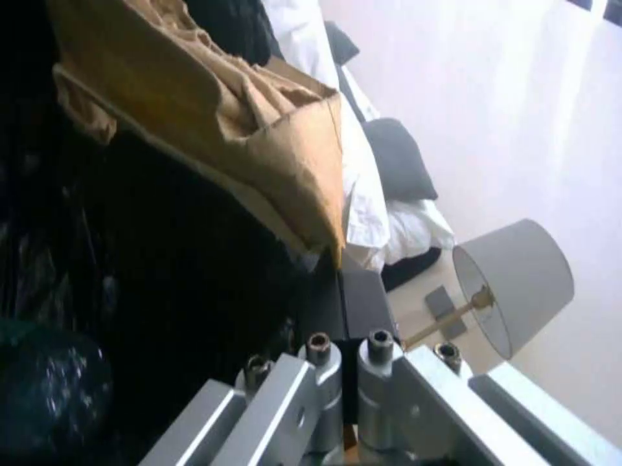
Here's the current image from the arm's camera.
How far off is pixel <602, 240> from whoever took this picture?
1.22 m

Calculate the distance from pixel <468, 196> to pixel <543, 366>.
0.63 m

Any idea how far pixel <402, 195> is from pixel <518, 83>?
0.93 m

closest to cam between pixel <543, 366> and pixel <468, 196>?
pixel <543, 366>

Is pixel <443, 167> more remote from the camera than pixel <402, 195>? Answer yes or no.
yes

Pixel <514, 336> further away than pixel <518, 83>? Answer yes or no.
no

